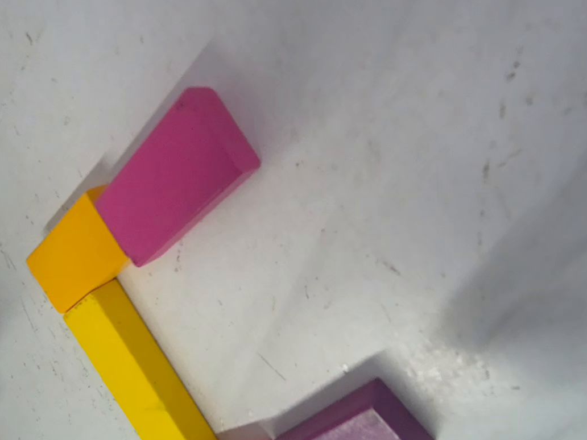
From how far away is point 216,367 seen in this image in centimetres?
15.8

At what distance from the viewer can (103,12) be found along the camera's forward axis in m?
0.135

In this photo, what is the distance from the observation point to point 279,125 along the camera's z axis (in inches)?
4.76

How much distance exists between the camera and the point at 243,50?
11.9 cm

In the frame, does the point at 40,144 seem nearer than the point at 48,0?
No

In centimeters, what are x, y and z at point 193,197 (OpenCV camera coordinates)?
(-3.3, -0.6, 12.1)

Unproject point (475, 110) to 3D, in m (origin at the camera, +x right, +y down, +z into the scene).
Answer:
(0.044, -0.025, 0.102)

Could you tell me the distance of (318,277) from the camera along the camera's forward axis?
129 mm

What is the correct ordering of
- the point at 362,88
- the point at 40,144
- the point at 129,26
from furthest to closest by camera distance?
the point at 40,144
the point at 129,26
the point at 362,88

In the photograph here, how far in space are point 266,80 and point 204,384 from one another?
12.1 cm

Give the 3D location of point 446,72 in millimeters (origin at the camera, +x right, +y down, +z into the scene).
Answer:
(37, -33, 102)

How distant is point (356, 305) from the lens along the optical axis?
127 mm

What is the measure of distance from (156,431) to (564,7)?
0.192 m

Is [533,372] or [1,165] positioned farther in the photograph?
[1,165]

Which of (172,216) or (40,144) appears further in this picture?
(40,144)

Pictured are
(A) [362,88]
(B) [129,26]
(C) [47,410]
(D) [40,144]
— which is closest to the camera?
(A) [362,88]

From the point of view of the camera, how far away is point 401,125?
109 mm

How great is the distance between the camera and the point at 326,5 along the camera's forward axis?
0.108 meters

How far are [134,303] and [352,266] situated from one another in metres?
0.103

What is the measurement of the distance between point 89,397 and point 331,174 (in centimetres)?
18.9

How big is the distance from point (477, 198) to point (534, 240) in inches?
0.67

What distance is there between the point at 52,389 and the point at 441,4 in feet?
0.864

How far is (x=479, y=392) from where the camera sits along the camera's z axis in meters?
0.119
